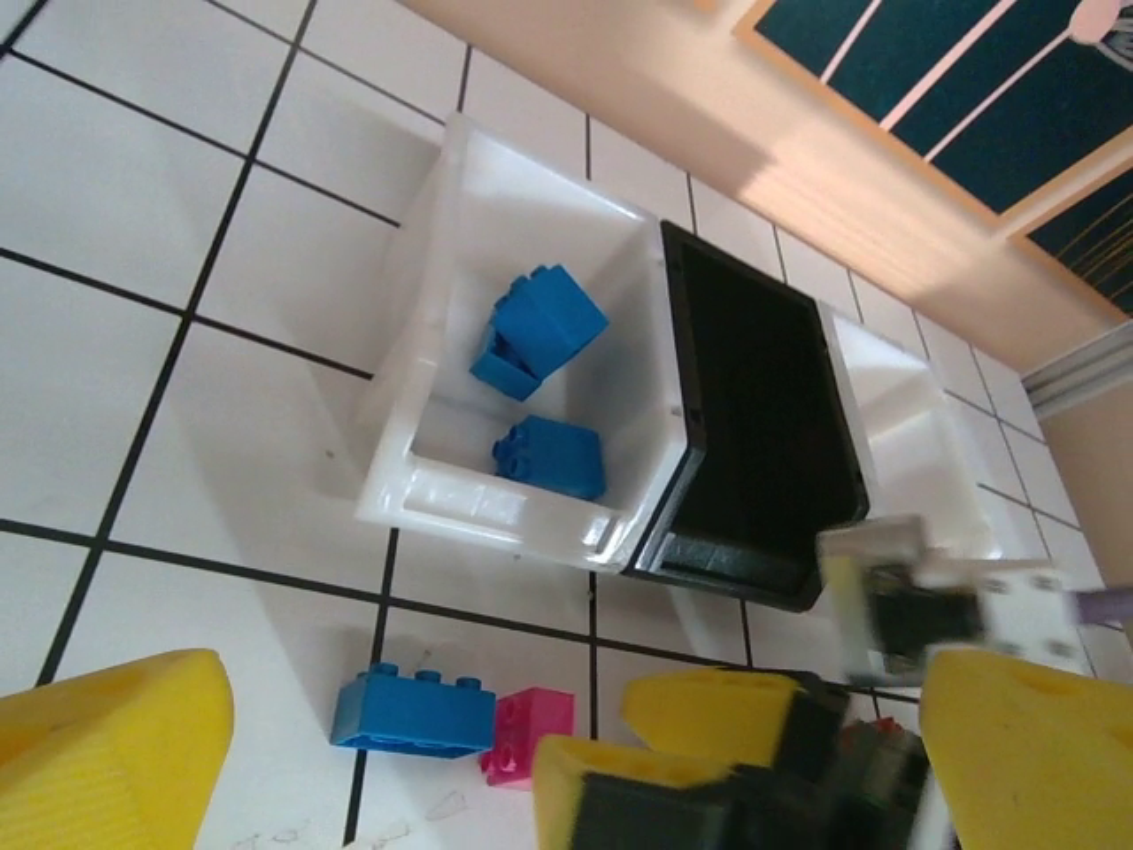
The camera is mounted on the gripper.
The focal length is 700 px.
Sliding the blue lego at pixel (386, 712) over to the white bin at pixel (493, 213) would move it in the image in this vertical direction: up.
Toward the blue brick at pixel (549, 319), the blue lego at pixel (386, 712) must move in the image in this vertical direction: up.
With the camera unmoved, the horizontal direction the blue lego at pixel (386, 712) must move in to be centred is right.
the white bin at pixel (493, 213) is the destination; in depth from the camera, the blue lego at pixel (386, 712) goes farther
